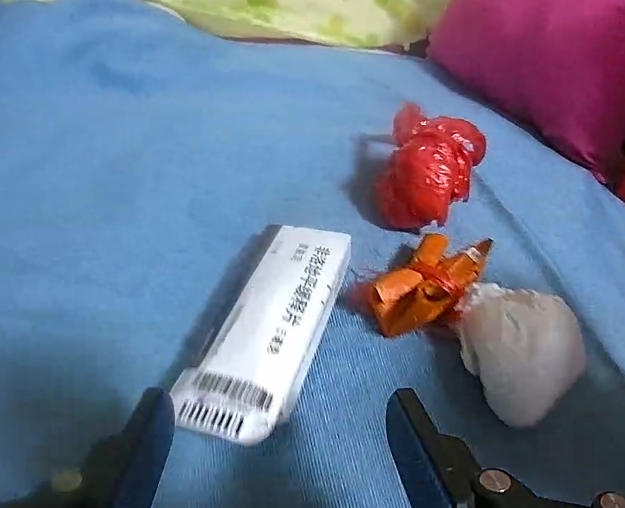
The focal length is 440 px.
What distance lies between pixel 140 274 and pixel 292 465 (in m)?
0.118

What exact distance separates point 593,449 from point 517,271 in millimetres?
118

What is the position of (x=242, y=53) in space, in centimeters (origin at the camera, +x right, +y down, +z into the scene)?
(-8.3, -25.3, 49.8)

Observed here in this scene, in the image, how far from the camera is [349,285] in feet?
0.716

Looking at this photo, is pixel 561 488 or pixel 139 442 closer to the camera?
pixel 139 442

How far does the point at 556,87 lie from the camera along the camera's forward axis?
0.420 m

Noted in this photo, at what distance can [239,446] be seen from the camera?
147 mm

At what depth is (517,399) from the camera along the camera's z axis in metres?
0.153

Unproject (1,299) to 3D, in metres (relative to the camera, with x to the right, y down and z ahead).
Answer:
(-0.152, 0.020, 0.172)

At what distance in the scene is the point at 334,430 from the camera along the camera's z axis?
158 millimetres

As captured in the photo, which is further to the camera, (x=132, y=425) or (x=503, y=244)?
(x=503, y=244)

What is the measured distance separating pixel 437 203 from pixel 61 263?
0.205 meters

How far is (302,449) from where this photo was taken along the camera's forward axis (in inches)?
5.91

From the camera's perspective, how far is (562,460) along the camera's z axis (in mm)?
156

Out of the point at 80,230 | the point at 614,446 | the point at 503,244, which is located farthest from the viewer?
the point at 503,244

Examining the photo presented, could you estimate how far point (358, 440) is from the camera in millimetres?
156

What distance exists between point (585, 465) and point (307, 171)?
0.247 metres

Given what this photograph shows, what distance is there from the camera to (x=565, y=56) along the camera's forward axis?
1.313ft

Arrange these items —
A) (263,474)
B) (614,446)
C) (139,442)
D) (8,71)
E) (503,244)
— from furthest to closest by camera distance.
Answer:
(8,71), (503,244), (614,446), (263,474), (139,442)

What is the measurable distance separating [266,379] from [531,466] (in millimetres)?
122

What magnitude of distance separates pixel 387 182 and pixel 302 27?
1.757ft

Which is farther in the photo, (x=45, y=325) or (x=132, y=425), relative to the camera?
(x=45, y=325)

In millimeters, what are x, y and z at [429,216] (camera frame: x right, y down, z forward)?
(66, -21, 238)
